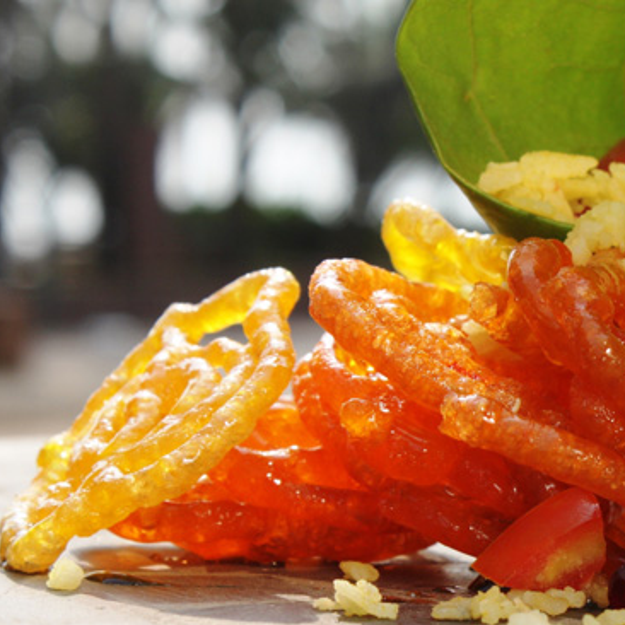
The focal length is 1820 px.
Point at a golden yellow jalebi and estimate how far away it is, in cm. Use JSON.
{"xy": [159, 419], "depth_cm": 27.1}
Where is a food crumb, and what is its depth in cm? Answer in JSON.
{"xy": [357, 600], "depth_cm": 24.0}
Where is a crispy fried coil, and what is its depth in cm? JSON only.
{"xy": [537, 414], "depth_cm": 25.0}
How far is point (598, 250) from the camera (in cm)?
26.2
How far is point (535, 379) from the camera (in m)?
0.26
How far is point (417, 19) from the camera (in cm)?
28.1
